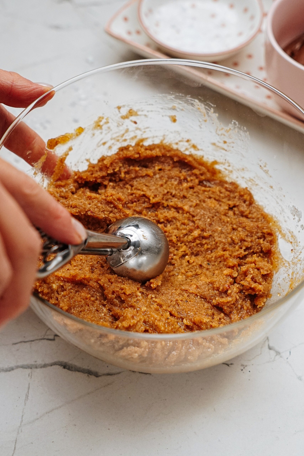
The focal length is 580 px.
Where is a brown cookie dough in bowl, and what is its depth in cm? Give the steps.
Location: (192, 232)
Opposite edges: (51, 194), (272, 265)
Apparent span = sqrt((272 - 51)^2 + (265 - 194)^2) = 232 px
Actual span: about 16.7 cm
Distance = focal length * actual span / apparent span = 580 * 16.7 / 232 = 41.8 cm
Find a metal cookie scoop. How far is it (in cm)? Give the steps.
Location: (119, 248)
Opposite edges: (42, 253), (168, 246)
Apparent span = sqrt((168 - 42)^2 + (253 - 246)^2) = 126 px
Actual span: about 8.6 cm
Distance = focal length * actual span / apparent span = 580 * 8.6 / 126 = 39.6 cm
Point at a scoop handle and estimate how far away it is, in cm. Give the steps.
Location: (71, 250)
Opposite edges: (43, 258), (126, 238)
Apparent span = sqrt((126 - 43)^2 + (258 - 238)^2) = 85 px
Actual span: about 4.9 cm
Distance = focal length * actual span / apparent span = 580 * 4.9 / 85 = 33.4 cm
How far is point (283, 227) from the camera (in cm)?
42.4
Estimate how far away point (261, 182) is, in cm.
44.5
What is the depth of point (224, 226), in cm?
43.0
